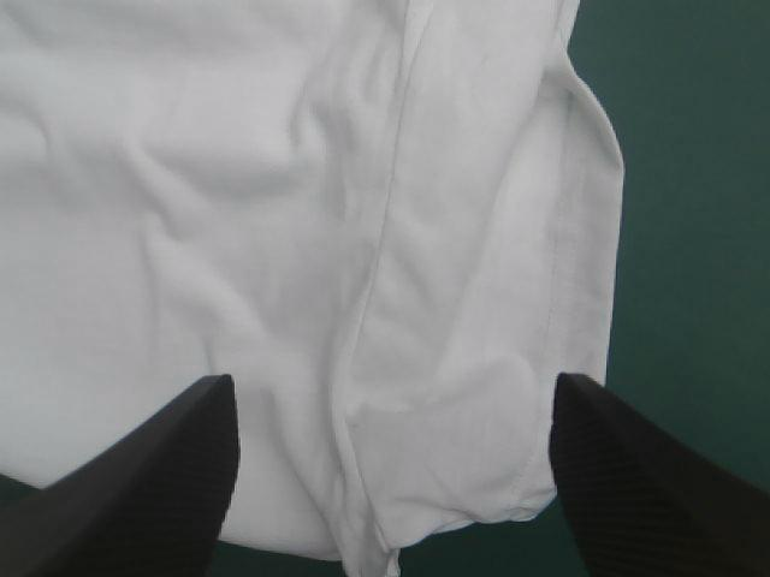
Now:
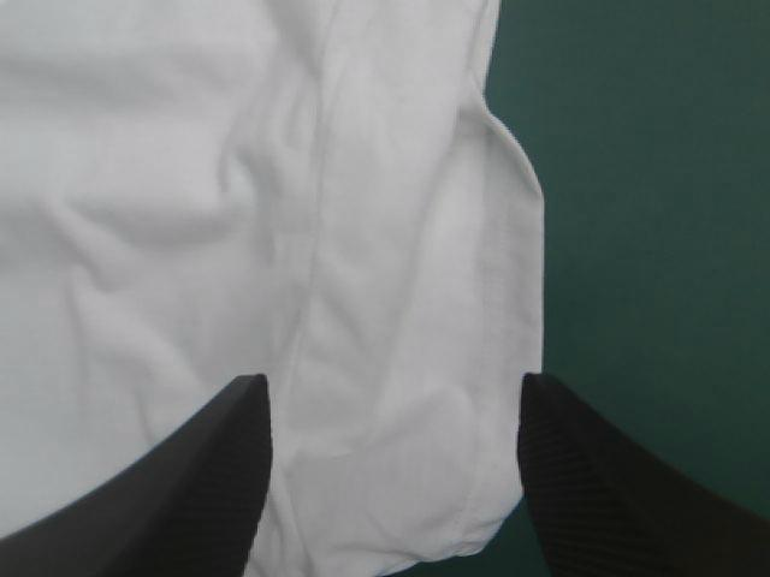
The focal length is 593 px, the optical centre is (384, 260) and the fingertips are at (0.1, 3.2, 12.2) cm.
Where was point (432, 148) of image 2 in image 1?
[513, 109]
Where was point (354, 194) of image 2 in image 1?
[431, 152]
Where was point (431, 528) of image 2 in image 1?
[489, 490]
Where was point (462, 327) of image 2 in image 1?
[529, 296]
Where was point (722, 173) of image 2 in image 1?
out of view
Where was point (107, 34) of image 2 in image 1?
out of view
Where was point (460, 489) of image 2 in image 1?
[519, 455]
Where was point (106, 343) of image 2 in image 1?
[176, 289]
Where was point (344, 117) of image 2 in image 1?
[426, 71]
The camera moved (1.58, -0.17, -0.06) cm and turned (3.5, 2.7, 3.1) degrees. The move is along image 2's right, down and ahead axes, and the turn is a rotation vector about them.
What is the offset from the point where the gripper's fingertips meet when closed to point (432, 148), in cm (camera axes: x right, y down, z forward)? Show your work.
In image 1: (513, 109)
Lens distortion: small
Without the rotation = (513, 109) rotated by (-3.5, -2.7, -3.1) degrees = (475, 142)
Parallax in x = 475 - 432 = 43 px
Pixels from centre = 475 - 384 = 91 px
Depth = (focal length * move right - pixels from centre * move ahead) / parallax = (593 * 1.58 - 91 * (-0.06)) / 43 = (936.94 - (-5.46)) / 43 = 942.4 / 43 = 21.9 cm
Right of the camera = (x - centre x) * depth / focal length = (432 - 384) * 21.9 / 593 = 1.8 cm
Down from the camera = (y - centre y) * depth / focal length = (148 - 260) * 21.9 / 593 = -4.1 cm
Offset = (right, down, depth) - fingertips = (1.8, -4.1, 21.9) - (0.1, 3.2, 12.2) = (1.7, -7.3, 9.7) cm
Between the fingers? no
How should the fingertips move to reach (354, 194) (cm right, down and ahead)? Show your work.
In image 1: (431, 152)
Lens distortion: small
Without the rotation = (431, 152) rotated by (-3.5, -2.7, -3.1) degrees = (398, 188)
Parallax in x = 398 - 354 = 44 px
Pixels from centre = 398 - 384 = 14 px
Depth = (focal length * move right - pixels from centre * move ahead) / parallax = (593 * 1.58 - 14 * (-0.06)) / 44 = (936.94 - (-0.84)) / 44 = 937.78 / 44 = 21.3 cm
Right of the camera = (x - centre x) * depth / focal length = (354 - 384) * 21.3 / 593 = -1.1 cm
Down from the camera = (y - centre y) * depth / focal length = (194 - 260) * 21.3 / 593 = -2.4 cm
Offset = (right, down, depth) - fingertips = (-1.1, -2.4, 21.3) - (0.1, 3.2, 12.2) = (-1.2, -5.6, 9.1) cm
Between the fingers? no
